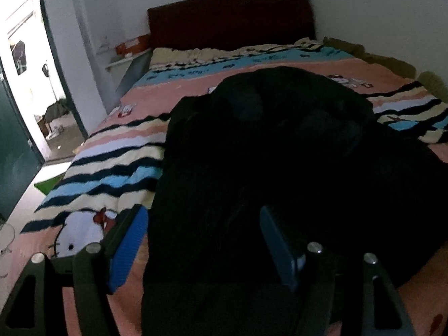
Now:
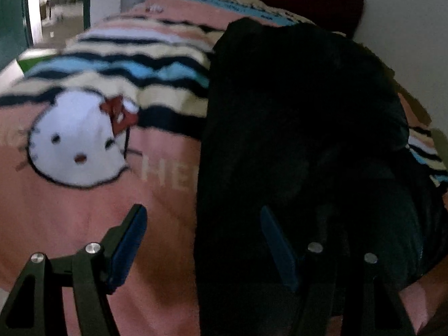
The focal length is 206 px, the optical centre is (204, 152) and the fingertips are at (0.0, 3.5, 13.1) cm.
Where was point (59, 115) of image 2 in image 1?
[70, 231]
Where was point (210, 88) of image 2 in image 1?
[159, 181]
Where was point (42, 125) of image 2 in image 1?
[60, 239]
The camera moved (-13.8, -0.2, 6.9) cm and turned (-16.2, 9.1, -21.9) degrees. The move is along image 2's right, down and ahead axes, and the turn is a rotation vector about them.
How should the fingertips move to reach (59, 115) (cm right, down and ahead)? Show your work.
Match in image 1: (70, 231)
Lens distortion: too large to triangulate
Depth ≈ 19.4 cm
Right of the camera ≈ -16.8 cm
Down from the camera ≈ -4.2 cm
From the fingertips = (right, down, depth) - fingertips = (-16.8, -4.2, 19.4) - (0.0, 3.5, 13.1) = (-16.8, -7.7, 6.3) cm
Between the fingers? no
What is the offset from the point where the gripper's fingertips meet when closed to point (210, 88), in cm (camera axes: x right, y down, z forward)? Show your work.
Match in image 1: (159, 181)
Lens distortion: small
Corrected for the turn = (159, 181) rotated by (16.2, -9.1, 21.9) degrees = (126, 97)
Parallax in x = 126 - 210 = -84 px
Pixels from centre = 126 - 204 = -78 px
Depth = (focal length · move right - pixels from centre · move ahead) / parallax = (206 · (-13.8) - (-78) · 6.9) / (-84) = (-2842.8 - (-538.2)) / (-84) = -2304.6 / (-84) = 27.4 cm
Right of the camera ≈ 0.8 cm
Down from the camera ≈ -8.7 cm
From the fingertips = (right, down, depth) - fingertips = (0.8, -8.7, 27.4) - (0.0, 3.5, 13.1) = (0.8, -12.2, 14.3) cm
Between the fingers? no
